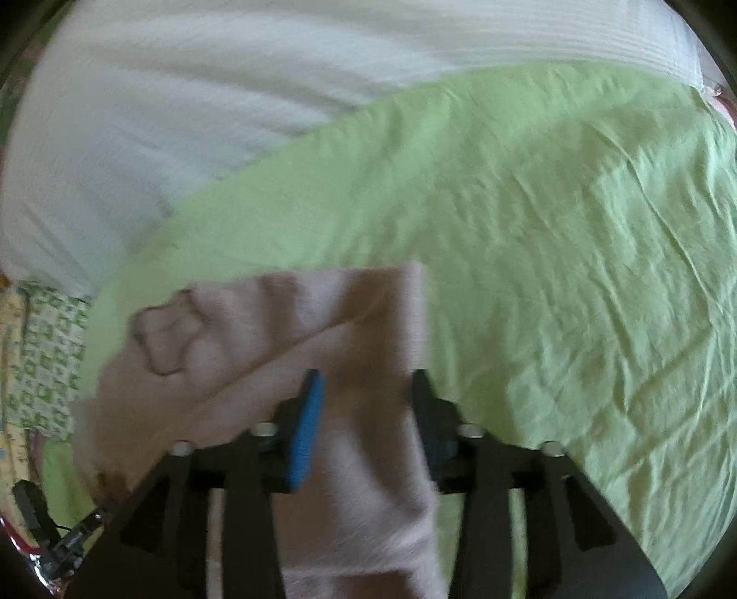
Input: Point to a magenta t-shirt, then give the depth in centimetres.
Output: Can't see any magenta t-shirt
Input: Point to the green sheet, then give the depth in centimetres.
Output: (553,208), 14.0 centimetres
